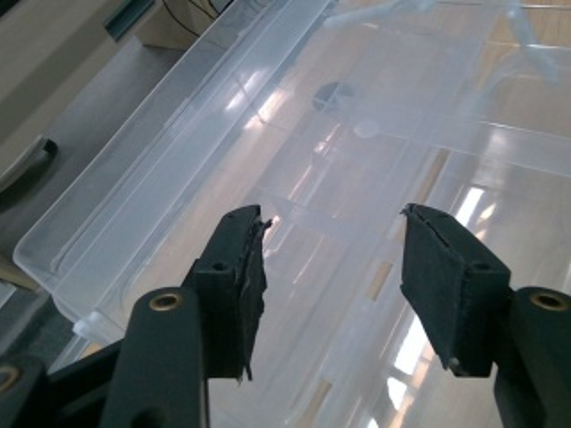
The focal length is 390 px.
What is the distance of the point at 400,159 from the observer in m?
0.380

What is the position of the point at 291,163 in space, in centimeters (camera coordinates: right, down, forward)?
(0.7, -5.5, 42.1)

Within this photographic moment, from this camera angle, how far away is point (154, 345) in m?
0.062

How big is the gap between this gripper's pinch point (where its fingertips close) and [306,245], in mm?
253

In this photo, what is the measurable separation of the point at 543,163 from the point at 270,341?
0.933ft

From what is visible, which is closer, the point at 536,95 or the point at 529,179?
the point at 529,179

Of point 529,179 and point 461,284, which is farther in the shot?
point 529,179

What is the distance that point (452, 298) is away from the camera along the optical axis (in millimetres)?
76

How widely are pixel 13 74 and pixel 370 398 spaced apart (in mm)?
1251

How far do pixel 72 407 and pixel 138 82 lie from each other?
1881 mm

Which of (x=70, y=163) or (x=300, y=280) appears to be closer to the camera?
(x=300, y=280)

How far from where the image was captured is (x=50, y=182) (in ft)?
5.129

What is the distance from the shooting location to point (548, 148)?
1.106 feet

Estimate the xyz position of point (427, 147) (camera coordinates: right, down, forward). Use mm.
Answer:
(140, -66, 378)

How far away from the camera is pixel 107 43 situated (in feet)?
4.141

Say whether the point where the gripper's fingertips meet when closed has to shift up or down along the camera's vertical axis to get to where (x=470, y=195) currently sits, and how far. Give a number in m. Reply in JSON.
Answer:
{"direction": "up", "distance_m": 0.024}

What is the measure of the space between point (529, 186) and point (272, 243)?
0.234 metres

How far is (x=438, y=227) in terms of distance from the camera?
88 mm

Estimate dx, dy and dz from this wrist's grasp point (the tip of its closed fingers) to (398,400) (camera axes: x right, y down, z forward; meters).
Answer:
(0.070, 0.128, 0.165)

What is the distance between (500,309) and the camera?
0.072 metres

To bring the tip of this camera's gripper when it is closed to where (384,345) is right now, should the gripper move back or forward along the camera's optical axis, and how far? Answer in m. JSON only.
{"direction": "forward", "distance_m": 0.187}

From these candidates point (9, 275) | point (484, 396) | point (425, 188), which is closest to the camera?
point (484, 396)

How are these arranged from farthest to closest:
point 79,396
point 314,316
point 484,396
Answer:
point 314,316, point 484,396, point 79,396

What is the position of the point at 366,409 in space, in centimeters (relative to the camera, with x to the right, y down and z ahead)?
(6.0, 14.4, 28.2)

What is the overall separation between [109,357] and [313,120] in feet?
1.320

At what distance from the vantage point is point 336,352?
1.014 feet

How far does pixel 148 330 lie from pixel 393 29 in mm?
511
